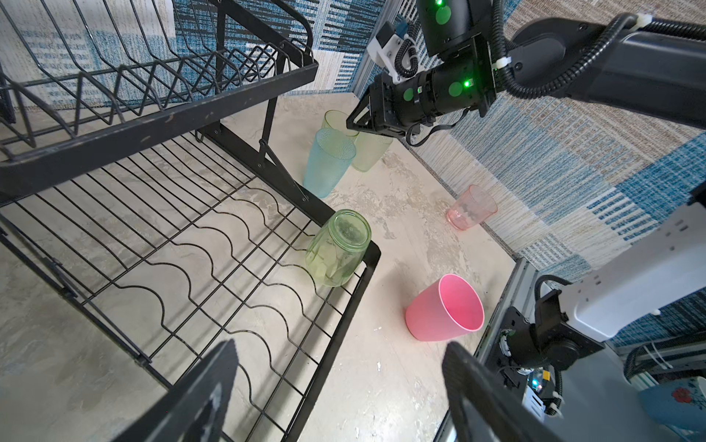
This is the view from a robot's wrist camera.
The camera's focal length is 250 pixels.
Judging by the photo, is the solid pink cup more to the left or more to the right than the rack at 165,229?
Right
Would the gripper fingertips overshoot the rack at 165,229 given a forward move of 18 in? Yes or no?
Yes
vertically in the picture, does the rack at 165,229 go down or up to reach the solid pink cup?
Down
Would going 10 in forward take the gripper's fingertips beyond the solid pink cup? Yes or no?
Yes
